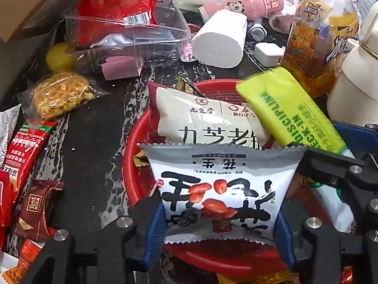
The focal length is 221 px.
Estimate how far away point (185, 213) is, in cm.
9.0
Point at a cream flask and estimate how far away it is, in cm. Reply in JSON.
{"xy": [376, 80], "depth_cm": 19.7}
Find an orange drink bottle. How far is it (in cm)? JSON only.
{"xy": [322, 31], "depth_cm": 23.5}
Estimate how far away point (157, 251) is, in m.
0.075
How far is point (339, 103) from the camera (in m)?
0.255
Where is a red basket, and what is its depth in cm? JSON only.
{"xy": [133, 167], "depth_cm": 13.9}
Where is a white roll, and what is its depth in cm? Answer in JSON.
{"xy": [218, 41], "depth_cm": 32.0}
